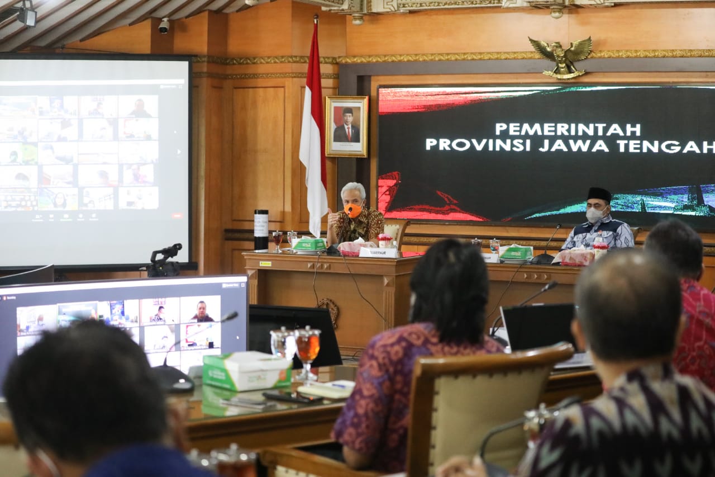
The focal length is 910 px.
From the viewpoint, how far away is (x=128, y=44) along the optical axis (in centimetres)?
856

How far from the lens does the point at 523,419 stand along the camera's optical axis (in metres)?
1.86

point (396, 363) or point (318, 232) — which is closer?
point (396, 363)

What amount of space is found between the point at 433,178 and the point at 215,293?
5546 mm

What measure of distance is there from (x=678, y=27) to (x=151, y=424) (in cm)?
745

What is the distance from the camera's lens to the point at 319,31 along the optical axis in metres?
8.72

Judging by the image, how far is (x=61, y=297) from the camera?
107 inches

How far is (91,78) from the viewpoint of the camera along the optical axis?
24.8 feet

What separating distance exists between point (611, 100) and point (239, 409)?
617cm

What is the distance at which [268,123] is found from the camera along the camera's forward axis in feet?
28.8

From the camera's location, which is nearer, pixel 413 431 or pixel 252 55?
pixel 413 431

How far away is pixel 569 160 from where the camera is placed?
7.96 m

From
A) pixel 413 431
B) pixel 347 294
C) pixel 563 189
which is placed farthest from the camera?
pixel 563 189

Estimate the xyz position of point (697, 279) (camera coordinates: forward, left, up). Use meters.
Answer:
(2.77, -1.03, -0.12)

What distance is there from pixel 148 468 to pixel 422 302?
1.34 meters

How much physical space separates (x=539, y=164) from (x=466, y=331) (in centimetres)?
603

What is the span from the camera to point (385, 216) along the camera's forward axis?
851 cm

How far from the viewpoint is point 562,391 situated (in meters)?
2.97

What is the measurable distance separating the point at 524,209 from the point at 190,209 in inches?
115

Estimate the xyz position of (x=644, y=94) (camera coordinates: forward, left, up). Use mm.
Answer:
(7742, -2437, 1222)

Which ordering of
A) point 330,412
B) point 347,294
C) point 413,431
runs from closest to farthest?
point 413,431 < point 330,412 < point 347,294

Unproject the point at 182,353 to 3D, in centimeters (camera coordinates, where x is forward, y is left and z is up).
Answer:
(292, 56, -37)

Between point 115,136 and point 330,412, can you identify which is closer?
point 330,412
